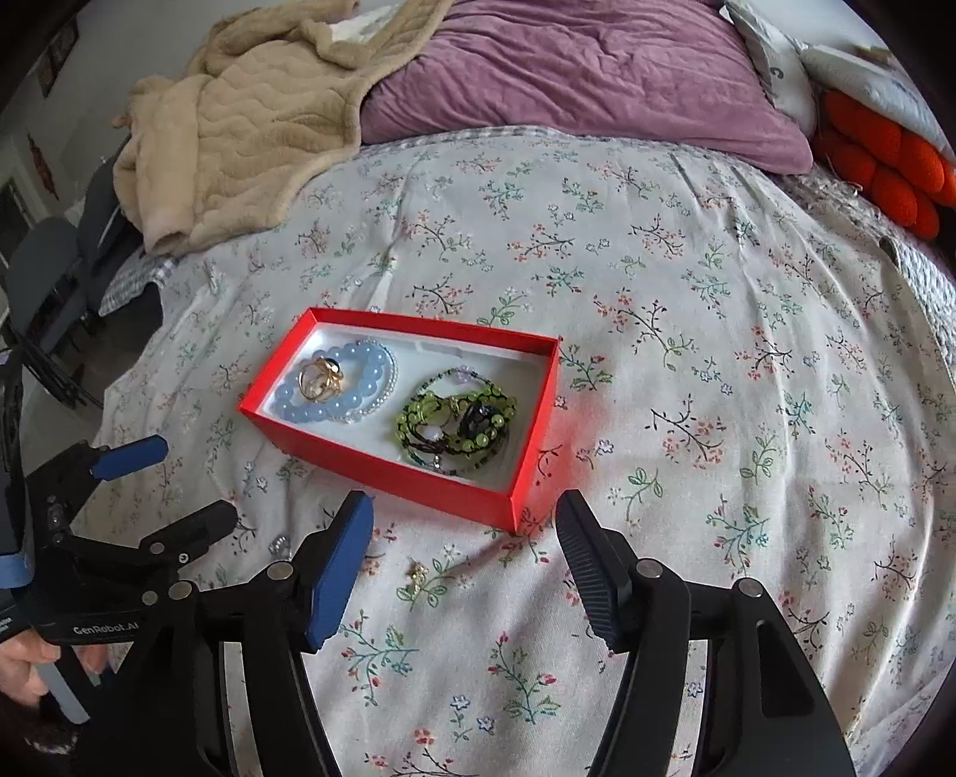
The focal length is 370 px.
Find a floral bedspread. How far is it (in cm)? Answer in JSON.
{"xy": [754, 411], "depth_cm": 20.0}
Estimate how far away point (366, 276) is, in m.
0.34
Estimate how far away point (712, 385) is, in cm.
21.9
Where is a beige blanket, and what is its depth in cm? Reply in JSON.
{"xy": [217, 158], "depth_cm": 49.2}
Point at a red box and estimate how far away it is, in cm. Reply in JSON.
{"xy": [453, 495], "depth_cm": 17.5}
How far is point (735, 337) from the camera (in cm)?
23.3
